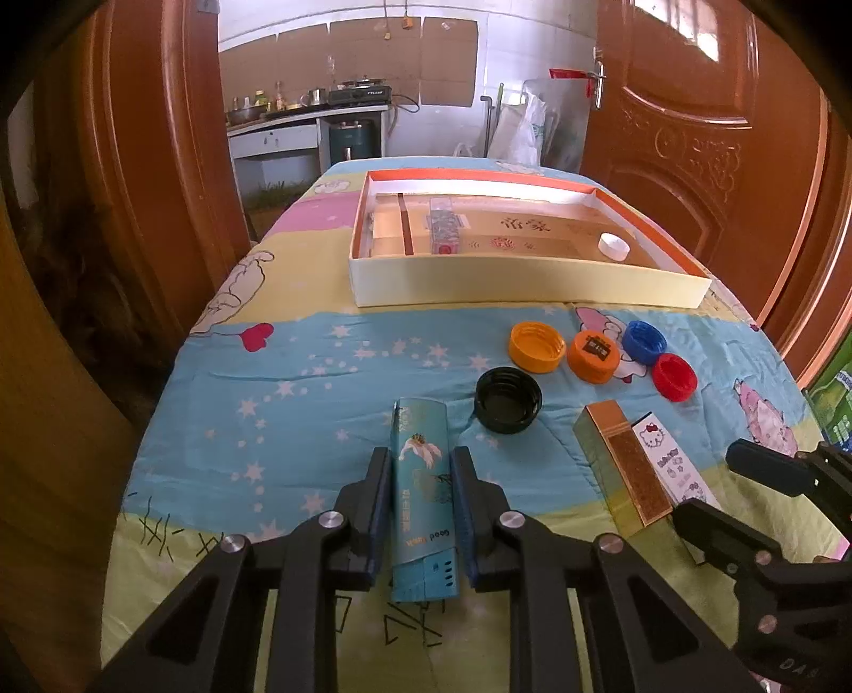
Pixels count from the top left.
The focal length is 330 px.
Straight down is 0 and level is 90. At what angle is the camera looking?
About 46°.
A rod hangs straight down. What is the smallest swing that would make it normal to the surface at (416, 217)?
About 1°.
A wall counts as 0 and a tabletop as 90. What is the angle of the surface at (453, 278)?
About 1°.
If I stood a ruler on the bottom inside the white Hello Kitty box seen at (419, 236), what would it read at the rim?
About 1.0 inches.
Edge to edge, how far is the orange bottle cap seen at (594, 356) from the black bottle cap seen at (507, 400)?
About 1.3 inches.
